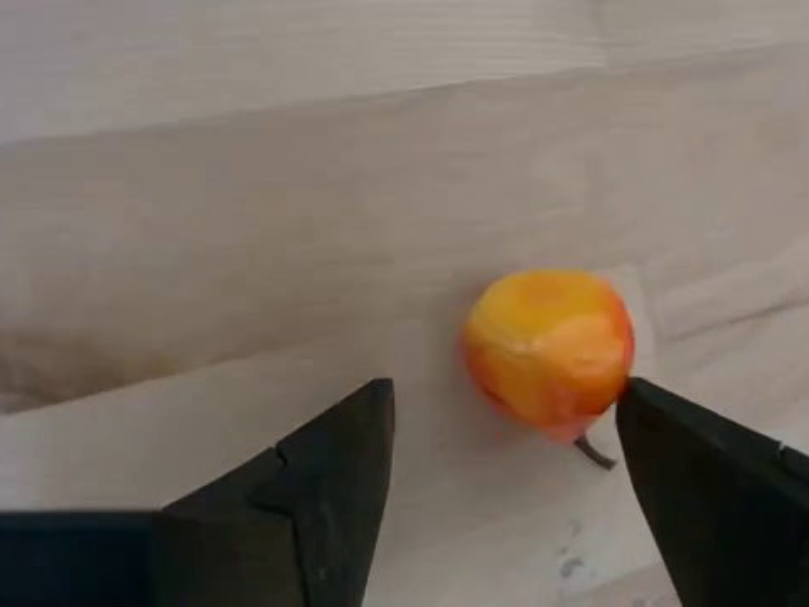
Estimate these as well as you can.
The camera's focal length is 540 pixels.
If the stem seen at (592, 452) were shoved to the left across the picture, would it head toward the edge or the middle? the middle
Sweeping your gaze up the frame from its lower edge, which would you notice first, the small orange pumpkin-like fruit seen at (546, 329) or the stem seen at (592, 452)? the stem
